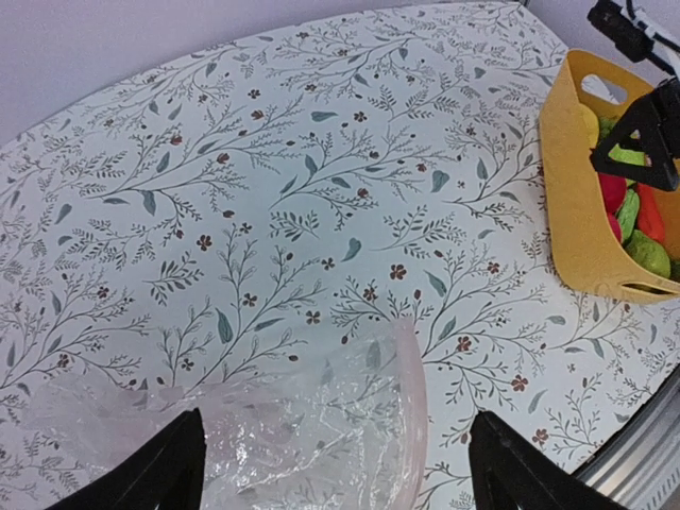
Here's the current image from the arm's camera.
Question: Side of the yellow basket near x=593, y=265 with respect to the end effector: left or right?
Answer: Right.

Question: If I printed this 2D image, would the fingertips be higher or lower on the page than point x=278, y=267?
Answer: Lower.

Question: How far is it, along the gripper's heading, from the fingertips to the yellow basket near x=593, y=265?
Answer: ~0.196 m.

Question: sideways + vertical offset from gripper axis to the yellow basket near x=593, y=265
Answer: Right by 0.249 m, down by 0.052 m.

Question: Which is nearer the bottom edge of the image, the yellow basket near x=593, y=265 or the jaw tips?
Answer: The jaw tips.

